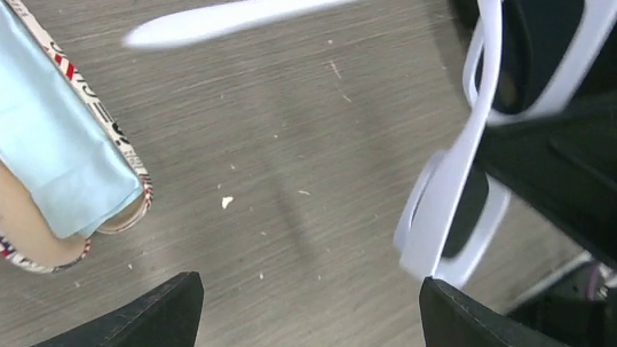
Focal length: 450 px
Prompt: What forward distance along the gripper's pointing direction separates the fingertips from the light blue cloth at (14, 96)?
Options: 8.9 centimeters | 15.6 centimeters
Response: 15.6 centimeters

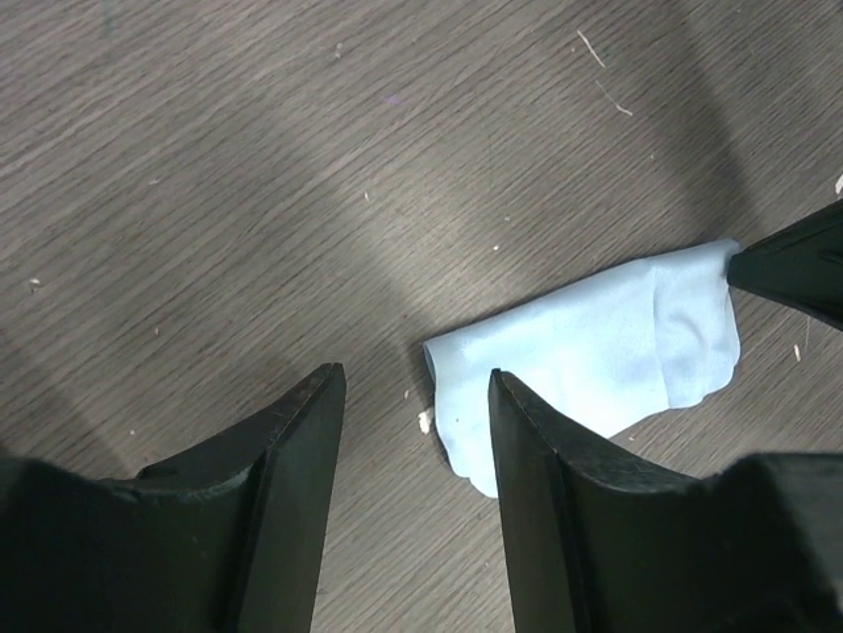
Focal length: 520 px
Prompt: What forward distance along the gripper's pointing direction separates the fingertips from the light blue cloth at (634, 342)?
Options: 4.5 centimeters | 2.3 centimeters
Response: 4.5 centimeters

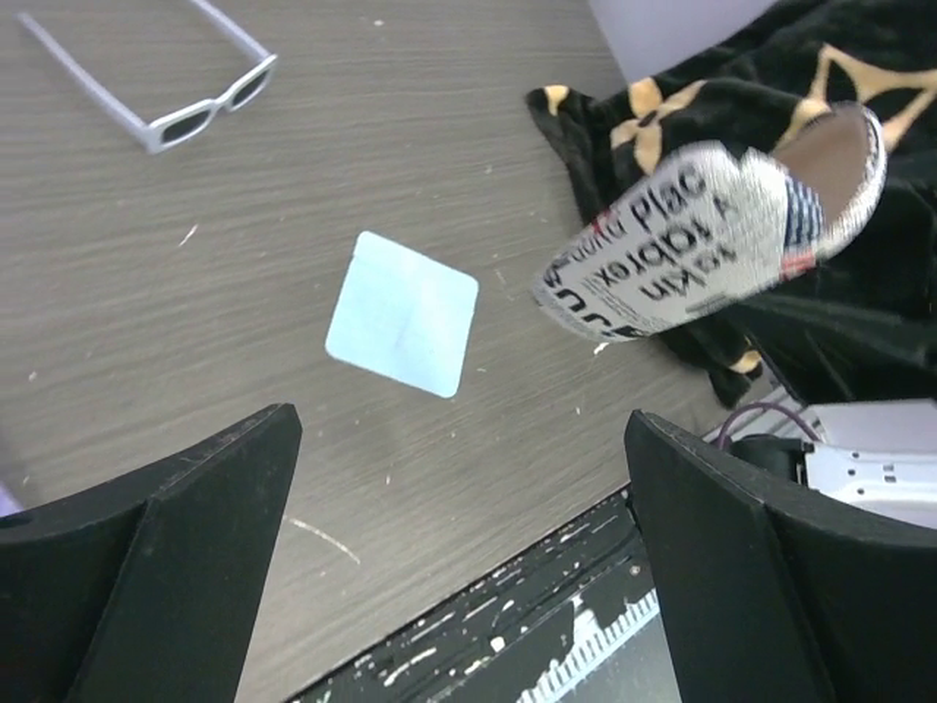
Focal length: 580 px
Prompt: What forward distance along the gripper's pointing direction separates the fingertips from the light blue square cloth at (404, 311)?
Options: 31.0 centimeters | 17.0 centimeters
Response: 31.0 centimeters

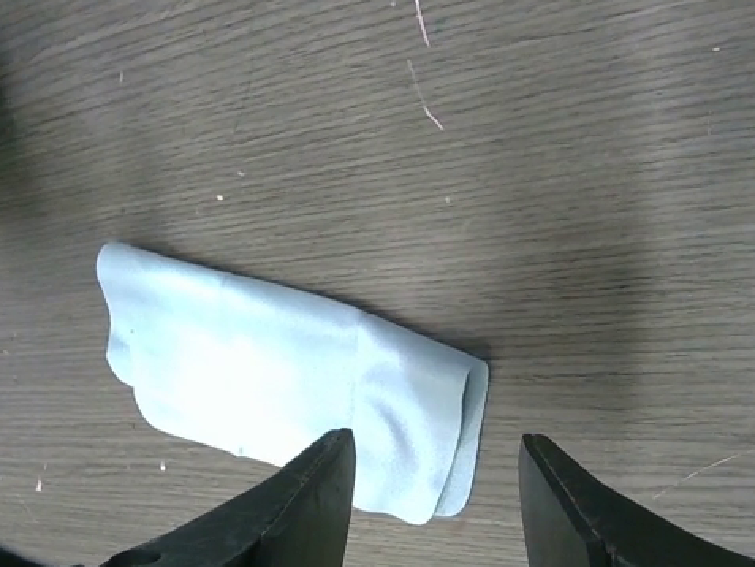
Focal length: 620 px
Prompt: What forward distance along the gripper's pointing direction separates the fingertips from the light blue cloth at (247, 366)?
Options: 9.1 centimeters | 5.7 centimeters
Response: 5.7 centimeters

